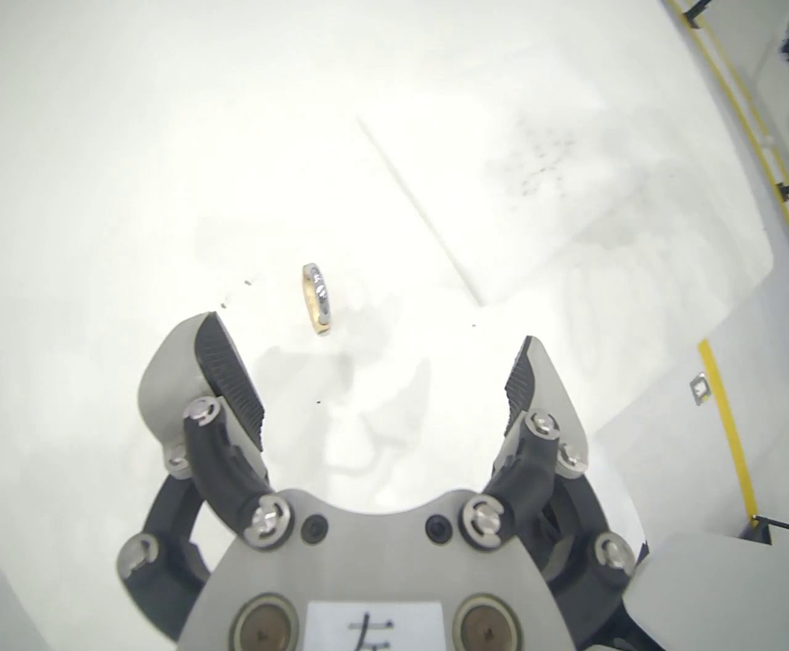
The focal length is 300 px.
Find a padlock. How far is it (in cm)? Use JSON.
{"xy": [317, 299], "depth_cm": 20.0}
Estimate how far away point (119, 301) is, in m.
0.192
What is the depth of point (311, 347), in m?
0.225
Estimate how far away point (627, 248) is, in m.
0.323
